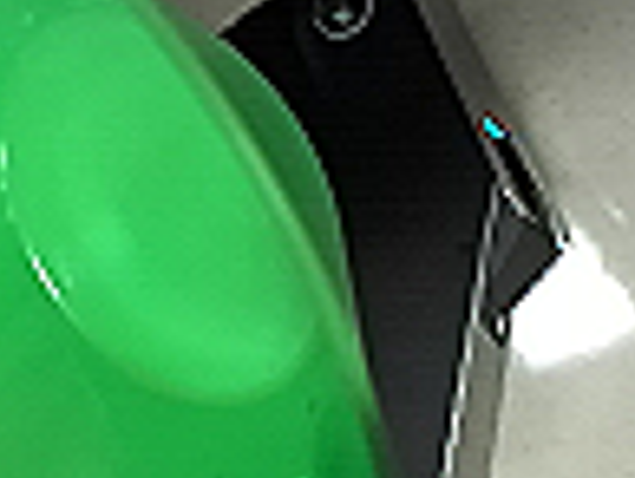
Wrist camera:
nearer item, pixel x=278, y=337 vs the bright green bowl located at x=16, y=258	pixel x=278, y=337
pixel x=108, y=206 camera depth (cm)	18
depth of pixel x=585, y=363 (cm)	76
pixel x=618, y=474 depth (from camera) (cm)	76
pixel x=507, y=186 range from camera (cm)	48
pixel x=75, y=212 distance to camera (cm)	19
measured distance pixel x=278, y=337 to the bright green bowl located at x=16, y=258 (cm)	10
